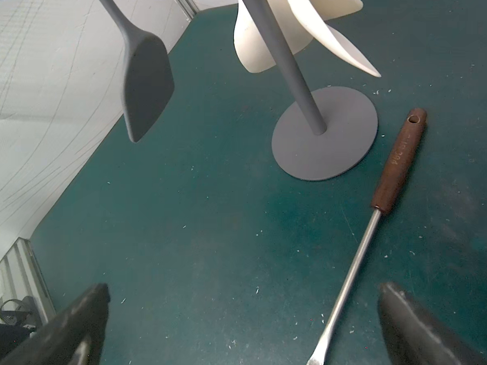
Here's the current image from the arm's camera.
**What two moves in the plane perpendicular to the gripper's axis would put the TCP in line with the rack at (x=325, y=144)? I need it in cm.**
10.8 cm to the right, 7.2 cm down

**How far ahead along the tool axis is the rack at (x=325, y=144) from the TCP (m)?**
around 0.253 m

